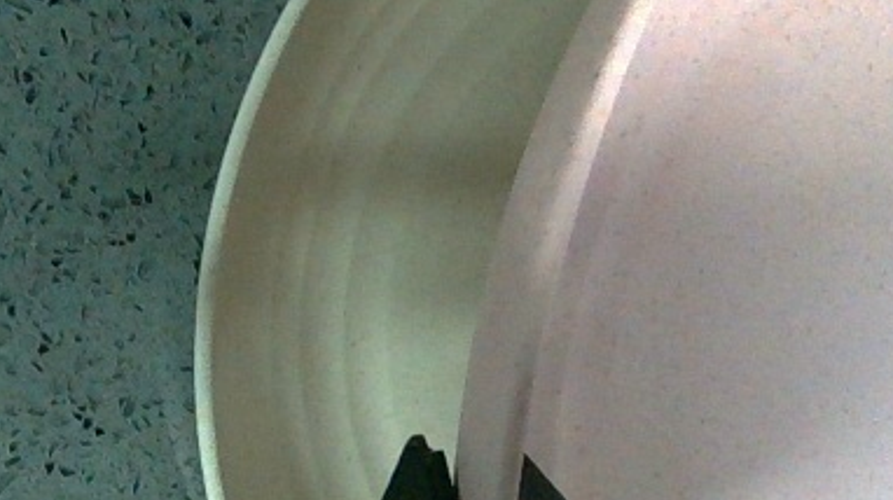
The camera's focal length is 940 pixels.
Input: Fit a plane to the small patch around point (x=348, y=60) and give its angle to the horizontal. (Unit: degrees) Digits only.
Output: 43
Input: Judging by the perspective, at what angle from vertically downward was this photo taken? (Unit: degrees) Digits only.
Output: 23
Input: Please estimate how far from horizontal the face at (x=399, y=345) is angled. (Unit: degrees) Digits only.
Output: 6
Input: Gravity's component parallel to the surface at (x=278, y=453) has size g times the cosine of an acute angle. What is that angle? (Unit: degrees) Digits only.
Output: 45
